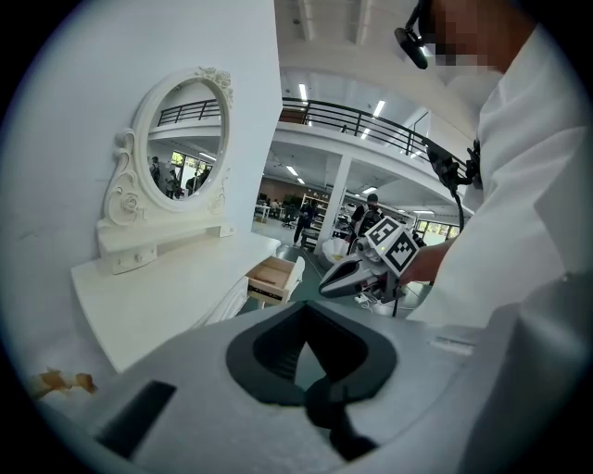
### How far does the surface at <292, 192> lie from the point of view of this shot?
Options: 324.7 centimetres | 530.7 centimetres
530.7 centimetres

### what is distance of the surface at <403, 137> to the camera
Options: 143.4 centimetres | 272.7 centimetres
272.7 centimetres

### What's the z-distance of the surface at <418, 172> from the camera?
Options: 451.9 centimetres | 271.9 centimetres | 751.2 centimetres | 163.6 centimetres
271.9 centimetres

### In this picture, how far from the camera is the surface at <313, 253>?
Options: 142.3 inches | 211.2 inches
142.3 inches

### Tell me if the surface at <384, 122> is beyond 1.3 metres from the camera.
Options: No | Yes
Yes

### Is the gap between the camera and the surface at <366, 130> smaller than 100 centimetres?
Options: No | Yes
No

